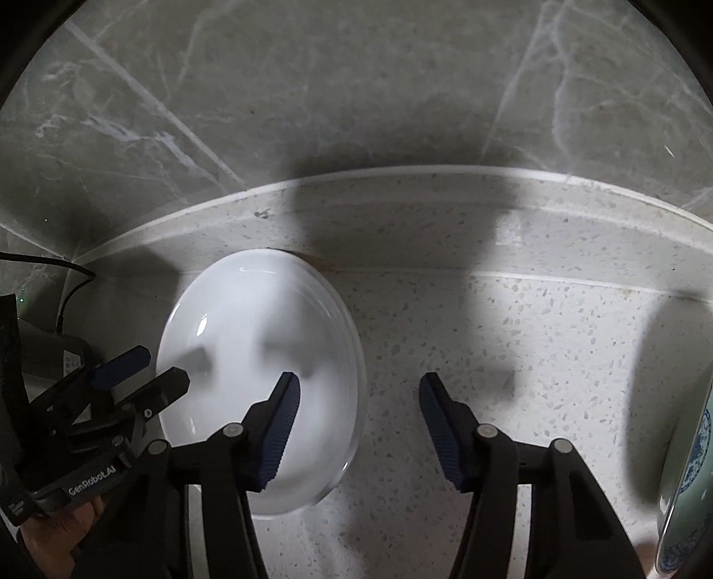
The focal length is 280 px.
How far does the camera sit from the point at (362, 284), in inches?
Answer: 6.2 inches
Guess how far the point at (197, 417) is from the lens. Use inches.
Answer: 5.9 inches
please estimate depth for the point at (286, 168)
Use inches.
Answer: 3.7 inches
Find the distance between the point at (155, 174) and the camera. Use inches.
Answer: 3.7 inches
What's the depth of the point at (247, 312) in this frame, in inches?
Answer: 6.5 inches
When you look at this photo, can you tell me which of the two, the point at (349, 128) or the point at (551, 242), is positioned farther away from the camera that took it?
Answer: the point at (551, 242)
